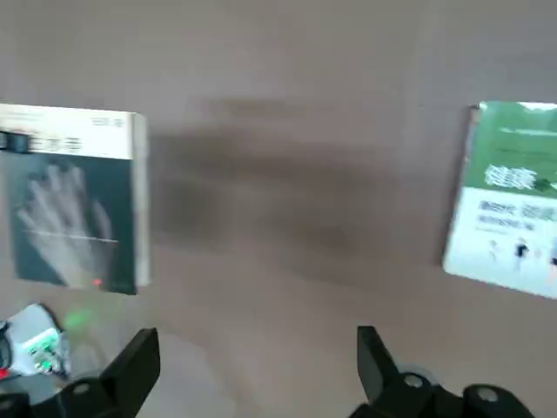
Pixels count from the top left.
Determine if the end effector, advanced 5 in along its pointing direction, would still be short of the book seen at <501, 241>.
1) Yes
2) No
1
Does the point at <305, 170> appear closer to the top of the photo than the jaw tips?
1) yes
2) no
1
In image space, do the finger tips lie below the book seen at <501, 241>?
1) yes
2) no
1
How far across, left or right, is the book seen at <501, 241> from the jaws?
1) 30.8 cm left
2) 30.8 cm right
2
